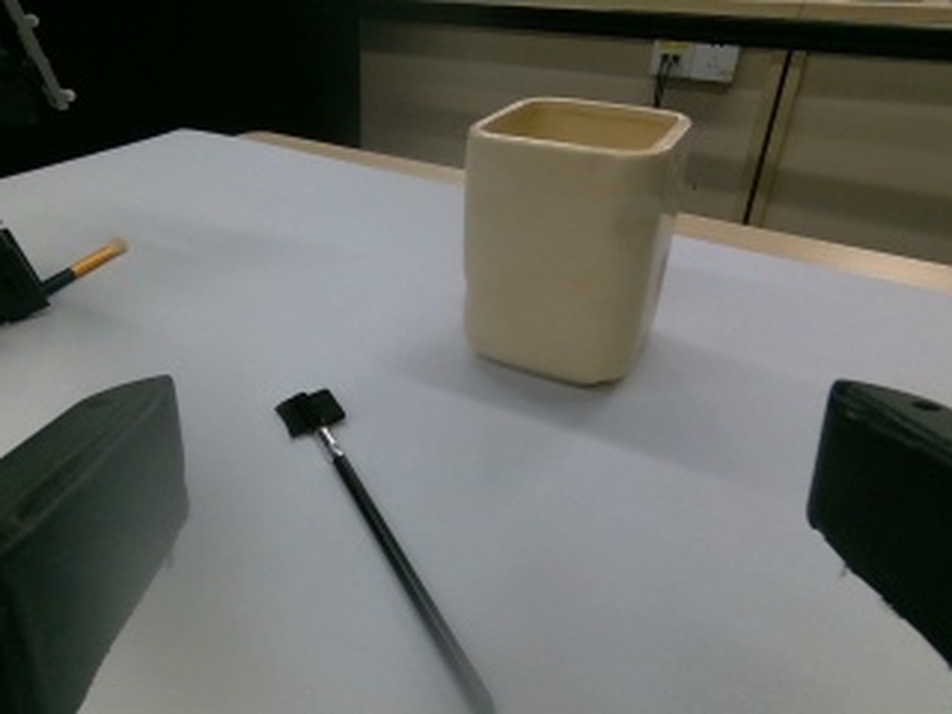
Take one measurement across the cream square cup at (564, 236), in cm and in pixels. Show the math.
Physical size ~ 13.2 cm
Edge pixels: (547, 372), (583, 101)
Size in the image = sqrt((583 - 547)**2 + (372 - 101)**2) = 273 px
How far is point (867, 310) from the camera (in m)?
0.360
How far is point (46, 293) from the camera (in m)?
0.377
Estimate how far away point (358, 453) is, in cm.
26.3
